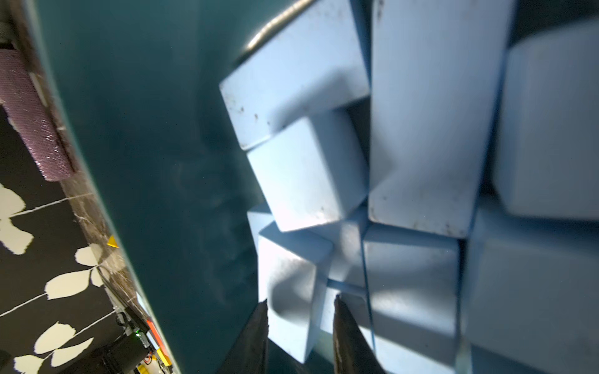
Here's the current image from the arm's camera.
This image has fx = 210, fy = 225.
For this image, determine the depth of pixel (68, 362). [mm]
653 mm

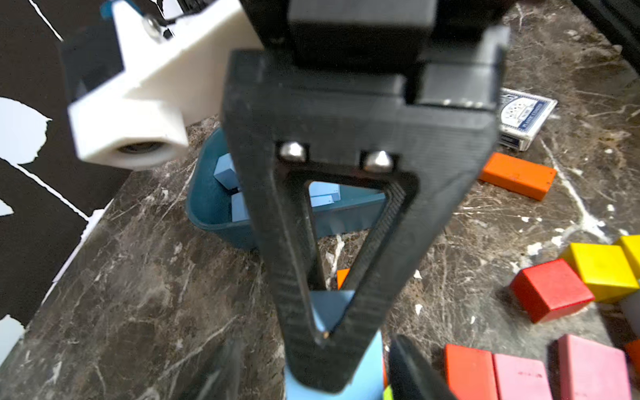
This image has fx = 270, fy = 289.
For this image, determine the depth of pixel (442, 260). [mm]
253 mm

